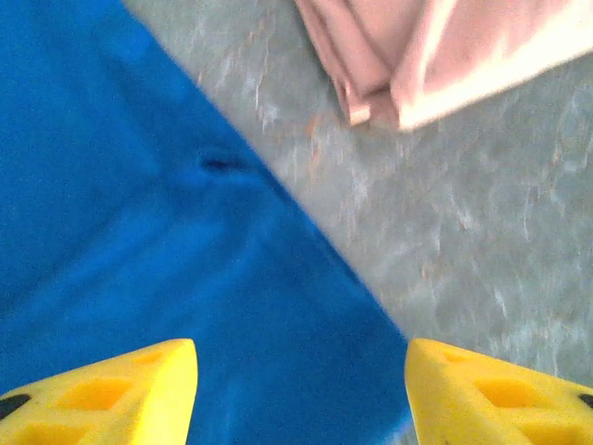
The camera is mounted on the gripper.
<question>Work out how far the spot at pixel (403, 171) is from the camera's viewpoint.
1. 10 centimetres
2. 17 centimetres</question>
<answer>2</answer>
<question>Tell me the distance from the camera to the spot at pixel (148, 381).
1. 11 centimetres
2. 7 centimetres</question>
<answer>2</answer>
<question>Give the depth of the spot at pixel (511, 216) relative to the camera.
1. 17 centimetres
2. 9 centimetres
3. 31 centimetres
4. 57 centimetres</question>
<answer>1</answer>
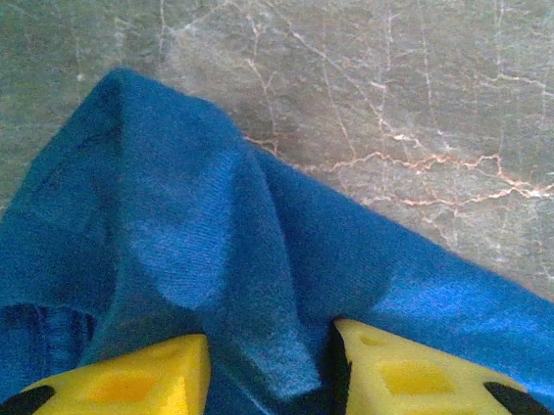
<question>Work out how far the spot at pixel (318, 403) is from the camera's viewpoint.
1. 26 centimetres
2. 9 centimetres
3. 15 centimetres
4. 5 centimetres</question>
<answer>2</answer>
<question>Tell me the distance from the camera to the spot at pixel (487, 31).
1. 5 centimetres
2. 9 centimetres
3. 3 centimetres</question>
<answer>2</answer>
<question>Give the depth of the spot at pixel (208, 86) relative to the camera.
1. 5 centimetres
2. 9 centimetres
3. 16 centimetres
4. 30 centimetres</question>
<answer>2</answer>
